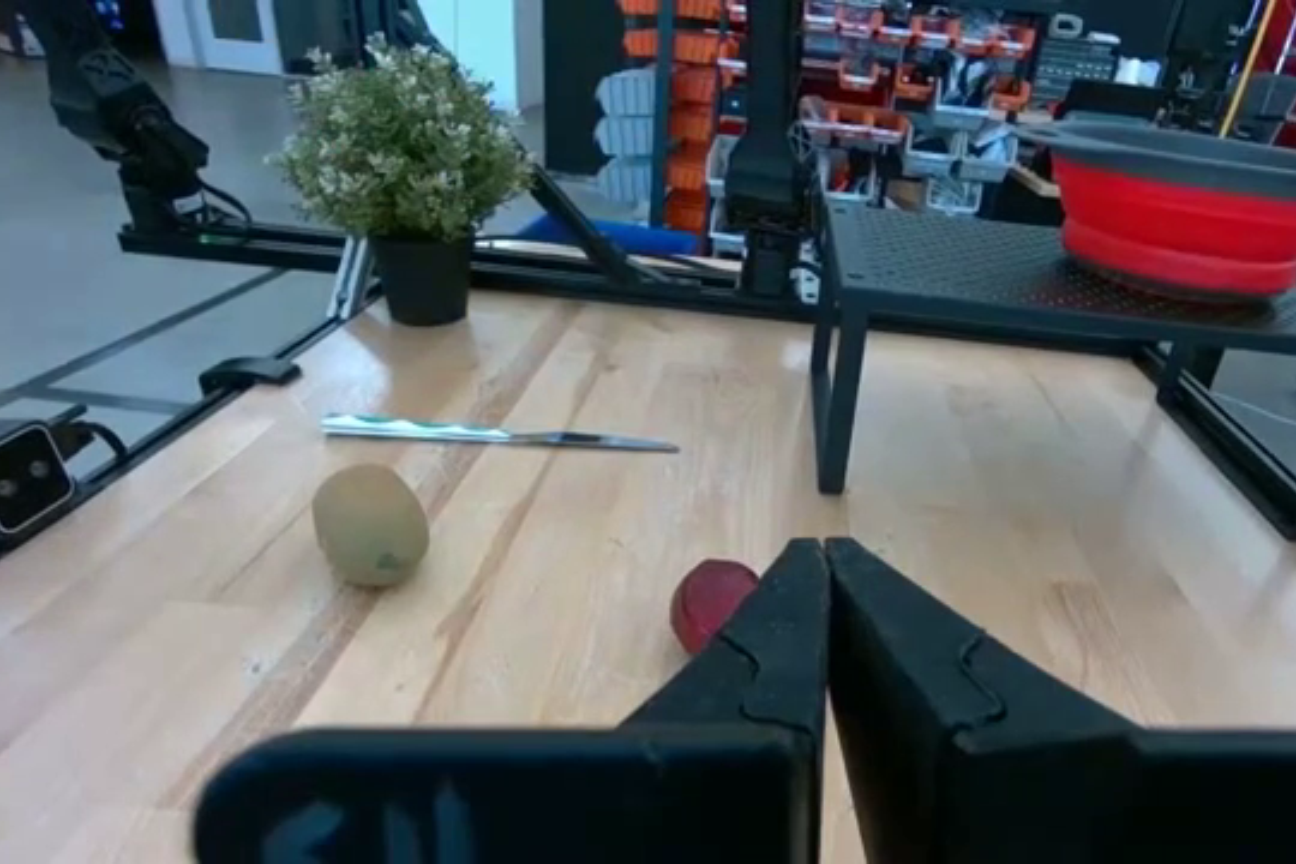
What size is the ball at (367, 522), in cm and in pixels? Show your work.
True span ≈ 6.1 cm
Opposite edges: (335, 473), (404, 577)
Apparent span = √((404 - 335)² + (577 - 473)²) = 125 px
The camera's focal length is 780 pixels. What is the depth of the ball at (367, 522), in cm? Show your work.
Depth = focal length × true span / apparent span = 780 × 6.1 / 125 = 38.1 cm
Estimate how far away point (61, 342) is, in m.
2.410
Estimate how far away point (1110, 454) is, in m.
0.577
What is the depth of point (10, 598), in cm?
34.7
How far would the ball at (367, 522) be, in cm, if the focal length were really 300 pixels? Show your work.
Depth = focal length × true span / apparent span = 300 × 6.1 / 125 = 14.6 cm
